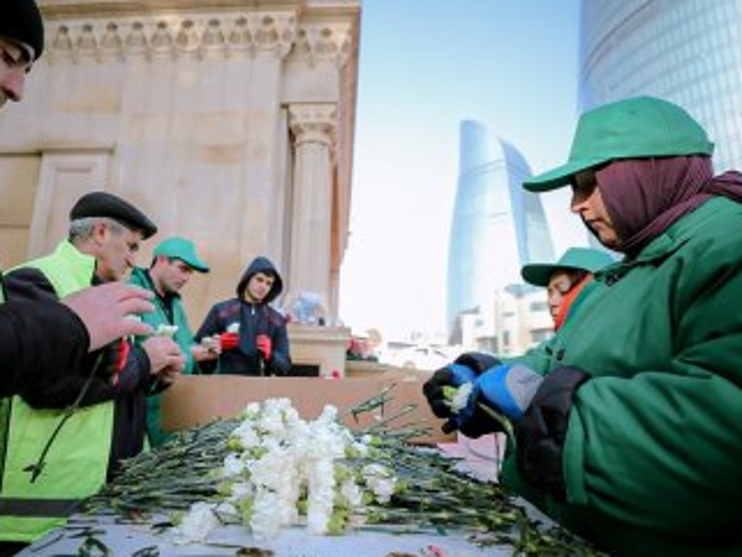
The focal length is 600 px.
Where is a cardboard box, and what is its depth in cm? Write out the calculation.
Pixel: (303, 396)
Opposite edges: (162, 396), (426, 403)
Size in pixels = sqrt((426 - 162)^2 + (403 - 396)^2) = 264 px
True size ≈ 71.1 cm
Depth = focal length * true size / size in pixels = 600 * 71.1 / 264 = 161.6 cm
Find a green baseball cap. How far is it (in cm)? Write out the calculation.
Pixel: (627, 137)
Opposite edges: (523, 183), (692, 119)
Size in pixels = sqrt((692 - 523)^2 + (183 - 119)^2) = 181 px
True size ≈ 29.6 cm
Depth = focal length * true size / size in pixels = 600 * 29.6 / 181 = 98.1 cm
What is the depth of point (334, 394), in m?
1.589
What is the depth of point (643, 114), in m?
0.994
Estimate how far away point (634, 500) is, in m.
0.710
